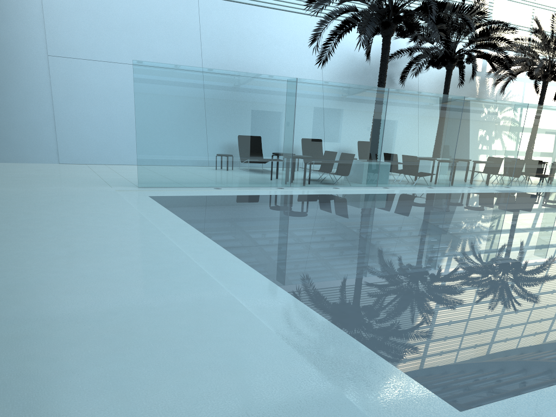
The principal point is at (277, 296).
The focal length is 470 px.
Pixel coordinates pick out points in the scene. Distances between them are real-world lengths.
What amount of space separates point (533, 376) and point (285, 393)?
176 centimetres

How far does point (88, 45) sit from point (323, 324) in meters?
15.5

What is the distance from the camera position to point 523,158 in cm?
1601

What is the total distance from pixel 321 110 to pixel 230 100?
8.16 feet

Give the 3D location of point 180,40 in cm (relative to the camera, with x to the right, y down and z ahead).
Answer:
(-339, -891, 1647)

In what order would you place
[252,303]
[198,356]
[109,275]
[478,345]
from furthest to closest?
[109,275], [252,303], [478,345], [198,356]

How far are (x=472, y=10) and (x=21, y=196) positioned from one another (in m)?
11.8

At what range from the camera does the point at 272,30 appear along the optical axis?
1790 cm

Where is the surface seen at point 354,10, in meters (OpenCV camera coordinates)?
(2.12, -7.95, 13.16)

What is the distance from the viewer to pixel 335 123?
1251 centimetres

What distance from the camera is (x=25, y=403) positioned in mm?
2523

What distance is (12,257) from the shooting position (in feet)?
16.6

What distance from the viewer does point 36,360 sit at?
9.73 feet

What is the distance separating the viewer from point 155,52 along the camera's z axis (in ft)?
53.0

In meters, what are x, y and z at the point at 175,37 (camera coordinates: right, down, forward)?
(-3.56, -8.95, 16.38)

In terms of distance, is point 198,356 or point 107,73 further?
point 107,73

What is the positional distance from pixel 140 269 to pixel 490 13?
2493 centimetres

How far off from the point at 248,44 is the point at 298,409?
709 inches

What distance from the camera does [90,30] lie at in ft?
49.9

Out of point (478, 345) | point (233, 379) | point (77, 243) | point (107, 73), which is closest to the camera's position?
point (233, 379)

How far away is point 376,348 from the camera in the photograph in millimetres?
3510

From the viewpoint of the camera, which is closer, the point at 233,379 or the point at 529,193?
the point at 233,379

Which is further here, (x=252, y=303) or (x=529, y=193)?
(x=529, y=193)
